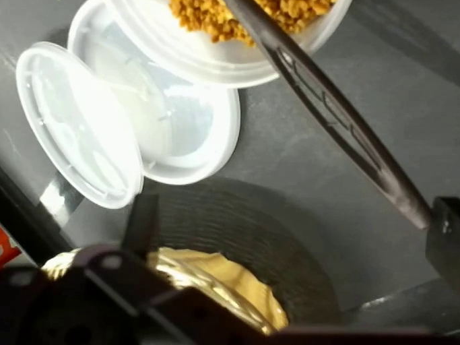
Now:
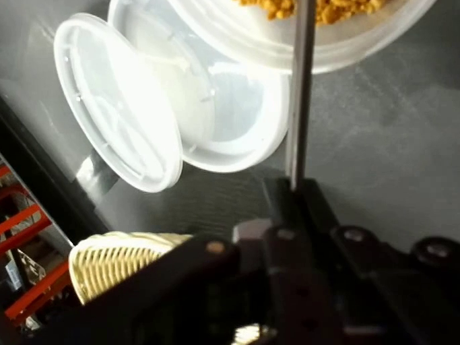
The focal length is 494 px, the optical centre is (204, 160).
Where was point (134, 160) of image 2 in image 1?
[97, 179]
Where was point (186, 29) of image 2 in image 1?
[140, 53]
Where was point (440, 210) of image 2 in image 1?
[373, 204]
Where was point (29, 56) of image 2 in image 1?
out of view
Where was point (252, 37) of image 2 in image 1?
[199, 58]
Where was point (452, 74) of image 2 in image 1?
[370, 84]
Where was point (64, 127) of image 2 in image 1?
[28, 152]
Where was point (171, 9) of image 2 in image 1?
[126, 36]
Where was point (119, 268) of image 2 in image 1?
hidden
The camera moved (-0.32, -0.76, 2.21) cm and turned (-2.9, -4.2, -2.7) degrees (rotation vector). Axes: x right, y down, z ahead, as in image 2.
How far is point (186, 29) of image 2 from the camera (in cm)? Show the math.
Same point in image 1: (140, 53)
Lens distortion: small
Without the rotation = (140, 53) rotated by (2.9, 4.2, 2.7) degrees = (182, 25)
Parallax in x = 182 - 186 = -4 px, too small to triangulate
Depth by eye ≈ 25.4 cm
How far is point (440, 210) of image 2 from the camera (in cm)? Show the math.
Same point in image 1: (373, 204)
Lens distortion: small
Without the rotation = (373, 204) rotated by (2.9, 4.2, 2.7) degrees = (412, 189)
Parallax in x = 412 - 440 = -28 px
Pixels from centre = 412 - 204 = 208 px
Depth = (focal length * move right - pixels from centre * move ahead) / parallax = (494 * (-0.32) - 208 * 2.21) / (-28) = (-158.08 - 459.68) / (-28) = -617.76 / (-28) = 22.1 cm
